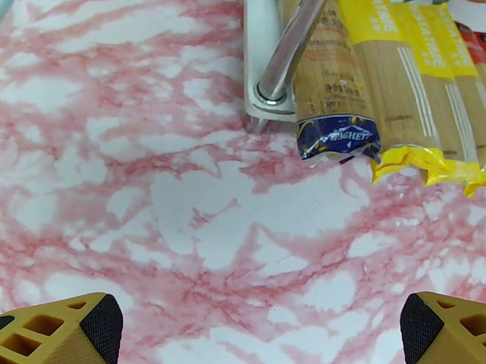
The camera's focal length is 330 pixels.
Determine the displacement, expressed in the gripper frame, that brings the fingertips to the spaghetti packs at (413, 95). Use inches. Positive means right and up and forward.

[6.3, 0.3, 8.2]

Measure how far the shelf leg at (297, 29) sits above or below the gripper's centerline in the wrist view. Use inches. Use signs: + is up.

2.6

Left or right: where is the shelf leg at (297, 29) relative to the jaws?

right

How far ahead, along the approach direction, is the shelf leg at (297, 29) from the gripper fingers? Use inches.

6.3

